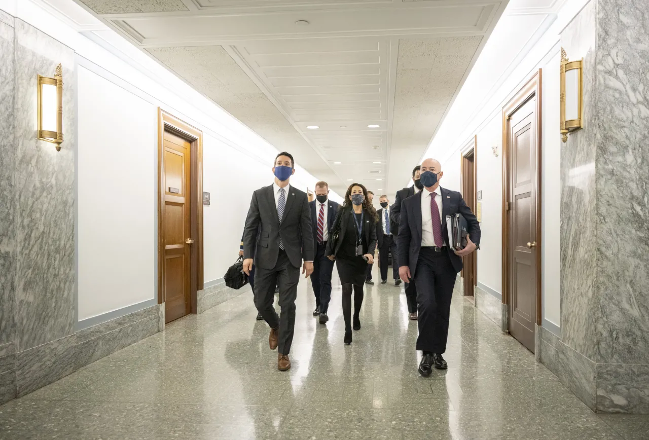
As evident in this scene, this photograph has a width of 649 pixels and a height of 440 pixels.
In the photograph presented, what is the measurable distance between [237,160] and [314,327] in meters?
3.86

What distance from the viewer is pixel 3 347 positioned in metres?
2.99

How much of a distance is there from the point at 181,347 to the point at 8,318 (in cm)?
162

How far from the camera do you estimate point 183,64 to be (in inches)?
179

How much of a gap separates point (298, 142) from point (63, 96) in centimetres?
553

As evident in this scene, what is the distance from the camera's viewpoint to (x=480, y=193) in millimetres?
6148

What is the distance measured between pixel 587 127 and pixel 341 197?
24.1m

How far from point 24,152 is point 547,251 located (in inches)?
159

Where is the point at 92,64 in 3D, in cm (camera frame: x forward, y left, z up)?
(397, 205, 138)

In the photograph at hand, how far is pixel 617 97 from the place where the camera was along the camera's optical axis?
9.05 feet

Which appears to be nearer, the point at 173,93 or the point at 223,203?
the point at 173,93

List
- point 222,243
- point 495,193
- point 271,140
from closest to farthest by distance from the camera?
point 495,193, point 222,243, point 271,140

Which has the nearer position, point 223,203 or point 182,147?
point 182,147

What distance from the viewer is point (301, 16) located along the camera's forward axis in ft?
11.5

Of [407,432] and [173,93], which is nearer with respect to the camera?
[407,432]

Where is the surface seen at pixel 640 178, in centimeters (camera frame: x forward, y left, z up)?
(275, -193, 26)

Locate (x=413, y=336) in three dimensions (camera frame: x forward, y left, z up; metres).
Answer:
(4.67, -0.92, -1.21)

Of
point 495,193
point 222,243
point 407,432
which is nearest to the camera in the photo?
point 407,432

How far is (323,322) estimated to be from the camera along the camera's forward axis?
5.24m

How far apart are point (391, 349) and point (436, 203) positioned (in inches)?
59.4

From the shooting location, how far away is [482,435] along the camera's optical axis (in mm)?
2426

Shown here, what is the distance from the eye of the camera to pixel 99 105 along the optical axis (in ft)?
13.3

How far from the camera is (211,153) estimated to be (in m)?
6.71
